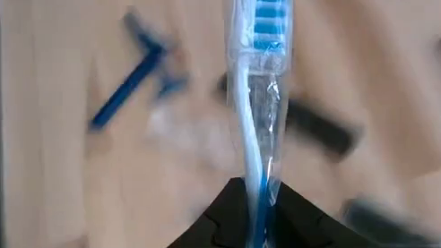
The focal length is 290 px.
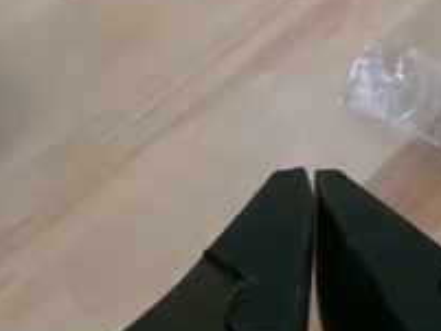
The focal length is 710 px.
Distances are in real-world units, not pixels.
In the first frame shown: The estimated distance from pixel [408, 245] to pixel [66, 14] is 40.7 centimetres.
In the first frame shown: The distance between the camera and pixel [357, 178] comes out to 22.1 centimetres.
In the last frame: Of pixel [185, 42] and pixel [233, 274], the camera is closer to pixel [233, 274].
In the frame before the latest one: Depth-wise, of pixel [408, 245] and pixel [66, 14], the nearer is pixel [408, 245].
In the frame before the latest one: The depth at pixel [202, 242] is 5.9 centimetres.
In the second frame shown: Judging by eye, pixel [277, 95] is 29.8 centimetres from the camera.
